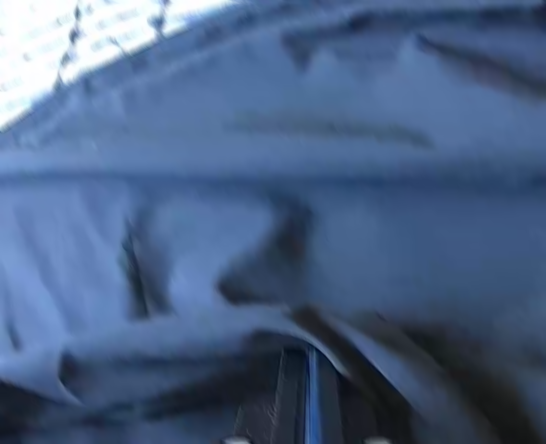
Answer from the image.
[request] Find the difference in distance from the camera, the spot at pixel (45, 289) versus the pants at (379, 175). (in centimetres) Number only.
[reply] 4.9
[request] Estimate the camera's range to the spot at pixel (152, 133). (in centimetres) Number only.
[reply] 21.0
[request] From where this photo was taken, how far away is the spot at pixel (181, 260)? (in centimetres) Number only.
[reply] 18.6
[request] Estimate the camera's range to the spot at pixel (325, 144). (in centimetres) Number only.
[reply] 16.6
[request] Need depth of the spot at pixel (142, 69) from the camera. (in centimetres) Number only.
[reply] 23.5
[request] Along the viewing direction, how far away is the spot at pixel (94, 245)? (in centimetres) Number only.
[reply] 20.3
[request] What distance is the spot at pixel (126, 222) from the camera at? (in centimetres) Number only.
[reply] 20.1
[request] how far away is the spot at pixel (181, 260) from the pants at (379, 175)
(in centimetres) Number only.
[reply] 8.7
